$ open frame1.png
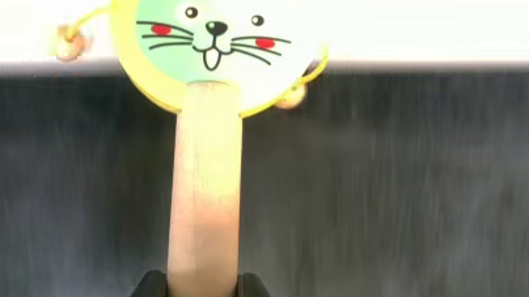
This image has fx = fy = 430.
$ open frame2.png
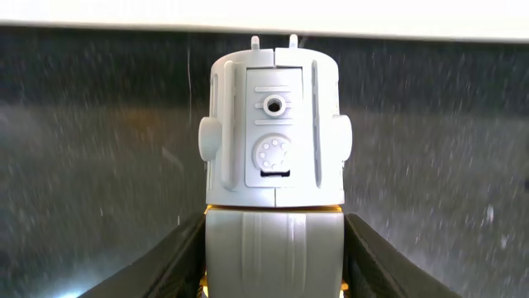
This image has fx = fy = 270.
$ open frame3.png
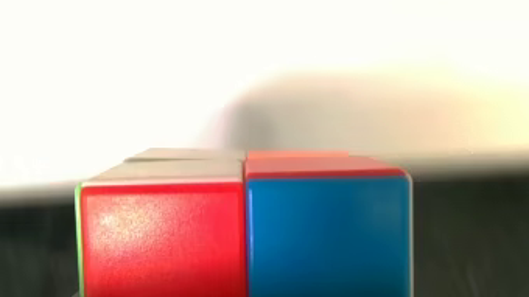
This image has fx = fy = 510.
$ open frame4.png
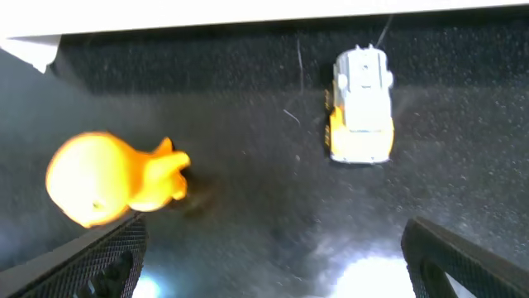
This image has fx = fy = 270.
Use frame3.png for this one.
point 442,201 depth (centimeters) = 28.9
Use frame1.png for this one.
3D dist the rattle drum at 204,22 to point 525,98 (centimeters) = 28.7
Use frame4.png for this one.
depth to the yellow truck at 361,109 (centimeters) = 24.3
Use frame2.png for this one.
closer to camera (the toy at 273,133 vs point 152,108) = toy at 273,133
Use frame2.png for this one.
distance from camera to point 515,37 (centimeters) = 17.0
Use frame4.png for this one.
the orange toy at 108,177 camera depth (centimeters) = 20.8
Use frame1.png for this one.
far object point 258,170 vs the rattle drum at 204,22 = point 258,170
